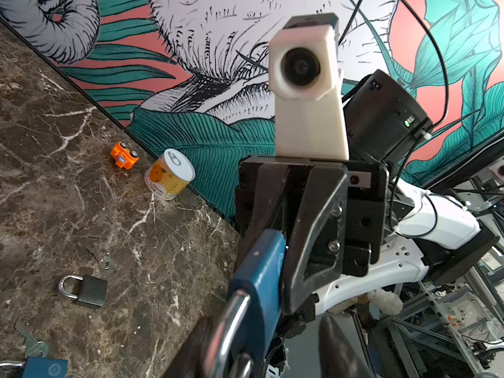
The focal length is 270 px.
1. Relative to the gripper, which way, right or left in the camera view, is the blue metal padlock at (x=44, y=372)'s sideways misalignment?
left
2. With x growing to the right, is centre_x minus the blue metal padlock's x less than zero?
no
